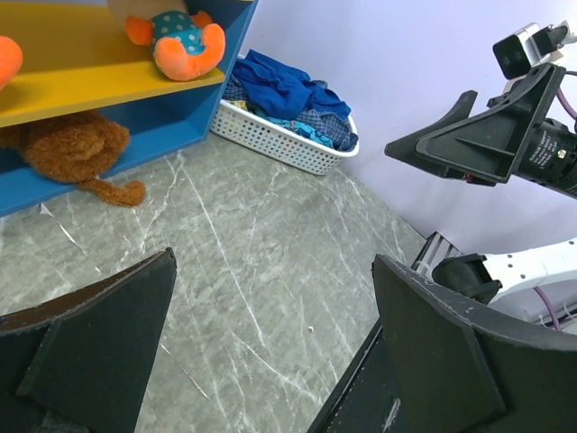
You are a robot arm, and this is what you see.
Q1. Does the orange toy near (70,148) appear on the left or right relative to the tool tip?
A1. left

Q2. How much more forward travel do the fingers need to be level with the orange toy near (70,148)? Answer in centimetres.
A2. 23.3 cm forward.

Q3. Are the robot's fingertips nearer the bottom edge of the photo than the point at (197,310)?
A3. No.

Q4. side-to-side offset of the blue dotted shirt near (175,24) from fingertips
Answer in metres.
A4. Maybe 0.150 m left.

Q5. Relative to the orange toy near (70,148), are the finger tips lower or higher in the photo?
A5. In the photo, the finger tips appear lower than the orange toy near (70,148).

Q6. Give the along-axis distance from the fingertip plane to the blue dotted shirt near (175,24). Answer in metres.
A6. About 0.415 m.

